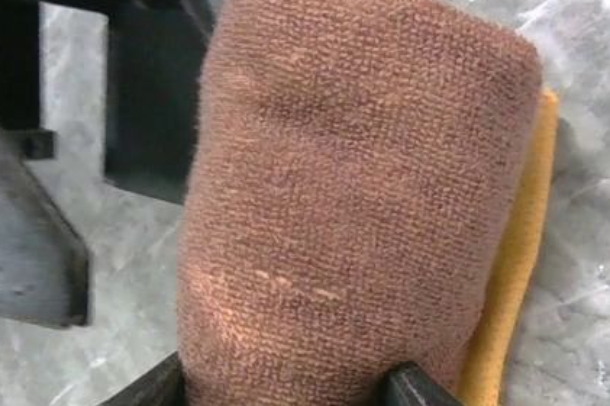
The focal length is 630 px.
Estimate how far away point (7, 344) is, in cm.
30.0
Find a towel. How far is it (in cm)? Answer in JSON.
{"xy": [370, 89], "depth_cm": 11.2}
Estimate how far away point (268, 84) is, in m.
0.112
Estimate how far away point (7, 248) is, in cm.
9.3
